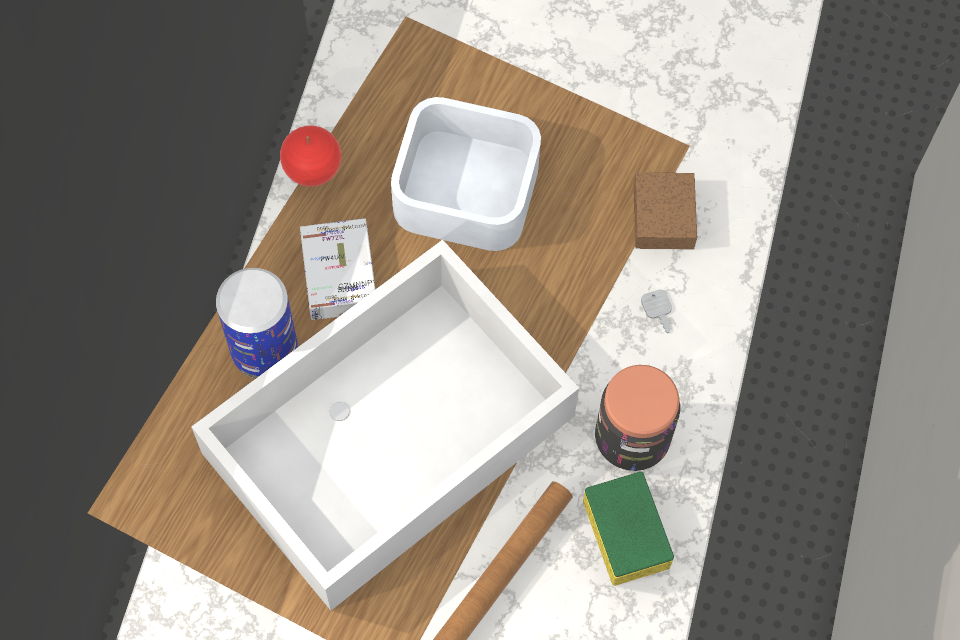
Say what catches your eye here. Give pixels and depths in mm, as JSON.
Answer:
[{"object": "bin", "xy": [465, 173], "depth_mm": 1843}, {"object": "box", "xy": [665, 210], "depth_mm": 1800}]

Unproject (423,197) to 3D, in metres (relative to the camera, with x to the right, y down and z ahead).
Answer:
(-0.058, -0.125, 1.832)

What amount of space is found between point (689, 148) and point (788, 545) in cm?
96.8

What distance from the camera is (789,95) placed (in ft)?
6.195

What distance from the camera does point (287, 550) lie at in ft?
5.394

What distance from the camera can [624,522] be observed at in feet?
5.452

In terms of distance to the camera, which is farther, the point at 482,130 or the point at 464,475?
the point at 482,130

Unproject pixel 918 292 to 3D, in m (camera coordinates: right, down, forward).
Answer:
(0.623, -0.039, 2.551)

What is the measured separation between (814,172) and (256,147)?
89.5 centimetres

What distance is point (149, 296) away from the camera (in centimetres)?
241.6

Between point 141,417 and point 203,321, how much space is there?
0.265 metres

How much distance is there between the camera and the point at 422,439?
5.668 ft

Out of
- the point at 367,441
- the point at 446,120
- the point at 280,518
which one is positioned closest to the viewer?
the point at 280,518

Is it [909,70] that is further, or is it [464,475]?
[909,70]

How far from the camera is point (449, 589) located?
1.673 meters

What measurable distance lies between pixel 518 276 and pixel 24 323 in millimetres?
558

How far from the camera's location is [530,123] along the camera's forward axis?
70.99 inches

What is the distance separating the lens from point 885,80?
296.9 centimetres
